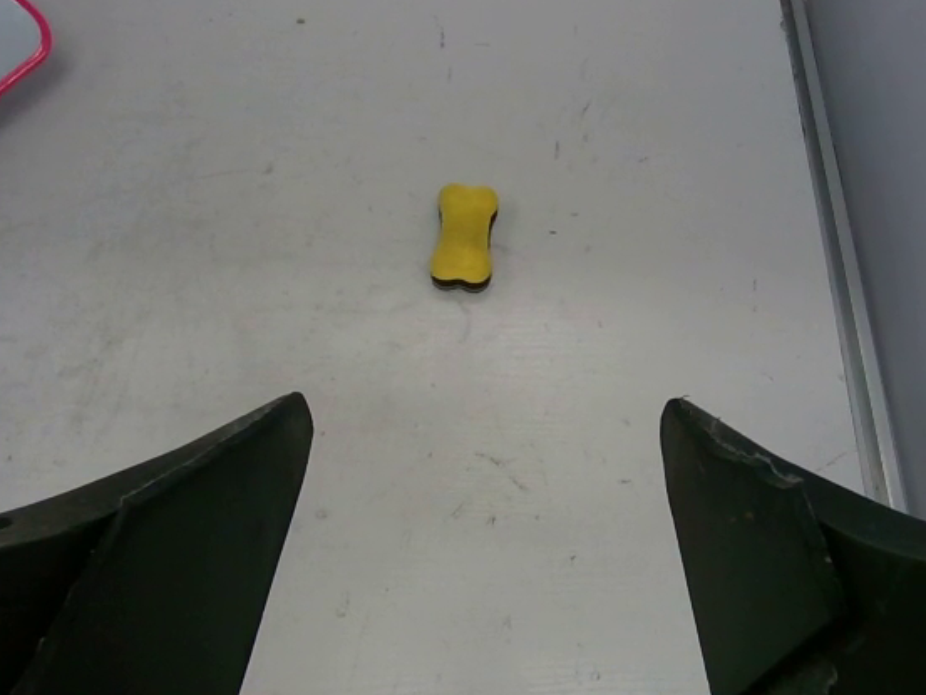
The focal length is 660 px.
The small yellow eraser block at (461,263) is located 11.2 inches from the end effector's fingertips.
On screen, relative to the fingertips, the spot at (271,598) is lower.
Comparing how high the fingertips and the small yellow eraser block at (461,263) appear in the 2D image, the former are lower.
